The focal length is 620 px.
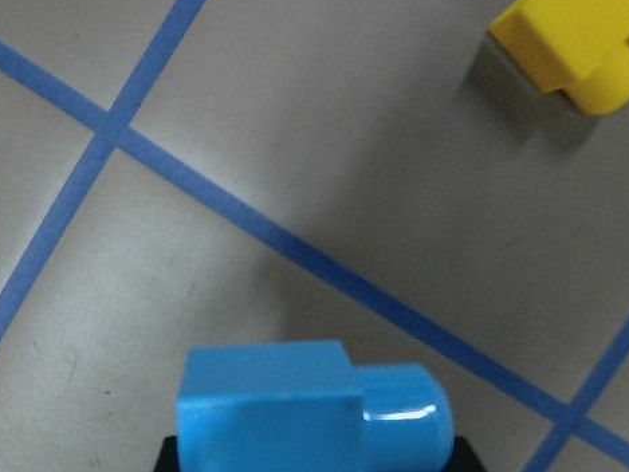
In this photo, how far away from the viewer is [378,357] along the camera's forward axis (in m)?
0.283

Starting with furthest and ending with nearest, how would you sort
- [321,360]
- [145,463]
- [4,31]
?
[145,463] > [4,31] > [321,360]

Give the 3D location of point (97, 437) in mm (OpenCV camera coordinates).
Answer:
(-99, 92, 276)

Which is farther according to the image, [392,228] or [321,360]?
[392,228]

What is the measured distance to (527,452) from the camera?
0.294m

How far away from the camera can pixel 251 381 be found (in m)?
0.128

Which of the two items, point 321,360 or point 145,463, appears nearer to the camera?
point 321,360

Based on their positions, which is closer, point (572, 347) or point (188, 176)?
point (188, 176)

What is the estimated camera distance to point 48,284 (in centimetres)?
26.8

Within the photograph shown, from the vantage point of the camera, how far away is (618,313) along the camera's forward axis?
291mm

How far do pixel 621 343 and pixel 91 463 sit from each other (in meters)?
0.249

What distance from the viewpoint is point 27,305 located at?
0.878ft

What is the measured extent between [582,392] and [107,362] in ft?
0.713

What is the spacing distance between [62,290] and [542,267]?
214 millimetres

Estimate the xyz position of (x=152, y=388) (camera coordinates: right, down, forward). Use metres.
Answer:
(-0.073, 0.069, 0.276)

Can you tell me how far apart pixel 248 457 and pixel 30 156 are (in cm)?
19.3

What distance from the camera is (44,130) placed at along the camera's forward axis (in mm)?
260

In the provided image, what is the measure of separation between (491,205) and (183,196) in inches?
5.36

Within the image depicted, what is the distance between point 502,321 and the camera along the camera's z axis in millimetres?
286

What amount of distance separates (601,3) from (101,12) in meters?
0.199

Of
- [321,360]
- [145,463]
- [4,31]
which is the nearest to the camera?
[321,360]

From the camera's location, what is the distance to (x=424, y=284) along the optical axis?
11.08 inches

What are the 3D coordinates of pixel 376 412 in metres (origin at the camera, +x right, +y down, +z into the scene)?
(0.014, 0.039, 0.139)
